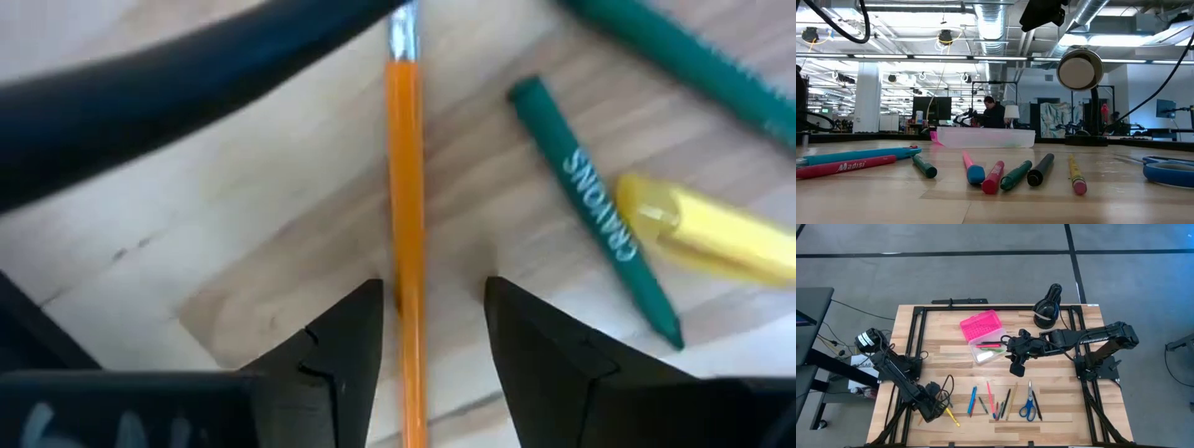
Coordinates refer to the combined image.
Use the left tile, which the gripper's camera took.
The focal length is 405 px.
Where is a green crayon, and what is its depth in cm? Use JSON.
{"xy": [597, 236], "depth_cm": 9.9}
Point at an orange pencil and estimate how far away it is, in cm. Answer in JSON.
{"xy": [404, 224], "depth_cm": 9.8}
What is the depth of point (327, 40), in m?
0.085
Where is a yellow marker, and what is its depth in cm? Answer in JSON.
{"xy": [709, 224], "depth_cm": 9.3}
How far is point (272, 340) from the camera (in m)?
0.116
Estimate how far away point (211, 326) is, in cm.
11.5
